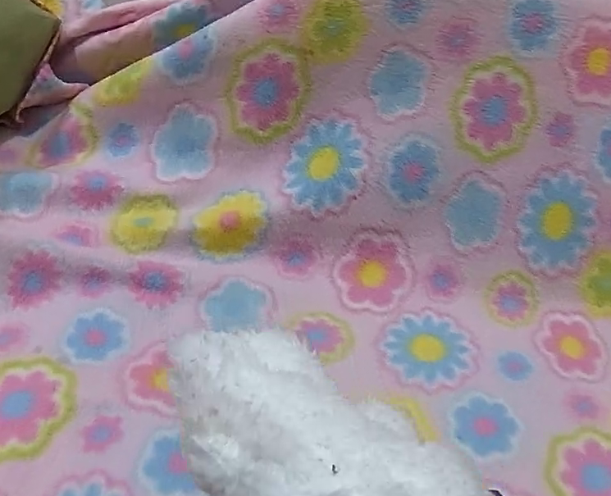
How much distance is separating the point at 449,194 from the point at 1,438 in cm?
36.2

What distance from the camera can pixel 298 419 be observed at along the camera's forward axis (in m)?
0.138

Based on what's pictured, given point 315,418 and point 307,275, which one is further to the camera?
point 307,275

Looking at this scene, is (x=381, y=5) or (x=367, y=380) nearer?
(x=367, y=380)

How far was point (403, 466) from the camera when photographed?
4.88 inches

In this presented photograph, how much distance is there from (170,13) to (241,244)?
215 millimetres

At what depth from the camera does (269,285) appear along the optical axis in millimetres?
456

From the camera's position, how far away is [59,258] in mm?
416

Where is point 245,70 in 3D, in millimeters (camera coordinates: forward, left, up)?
(472, 49, 142)

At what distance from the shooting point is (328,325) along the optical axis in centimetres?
43.1

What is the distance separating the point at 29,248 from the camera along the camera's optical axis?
0.410 meters

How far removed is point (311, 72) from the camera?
18.62 inches

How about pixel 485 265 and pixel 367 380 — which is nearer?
pixel 367 380

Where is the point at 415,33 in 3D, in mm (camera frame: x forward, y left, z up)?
(458, -81, 172)

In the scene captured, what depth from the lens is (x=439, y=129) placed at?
46.6 centimetres

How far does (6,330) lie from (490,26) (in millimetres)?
418

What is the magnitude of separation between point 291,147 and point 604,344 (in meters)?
0.293

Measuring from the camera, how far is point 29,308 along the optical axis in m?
0.399

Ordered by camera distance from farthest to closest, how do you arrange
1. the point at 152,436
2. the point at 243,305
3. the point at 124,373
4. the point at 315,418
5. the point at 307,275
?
the point at 307,275, the point at 243,305, the point at 124,373, the point at 152,436, the point at 315,418

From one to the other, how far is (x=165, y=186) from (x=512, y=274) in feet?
0.941

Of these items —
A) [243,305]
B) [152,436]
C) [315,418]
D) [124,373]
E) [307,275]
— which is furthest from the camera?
[307,275]

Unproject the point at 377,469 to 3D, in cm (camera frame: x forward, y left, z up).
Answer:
(12.3, -1.5, -4.7)

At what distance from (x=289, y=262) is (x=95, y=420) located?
7.99 inches
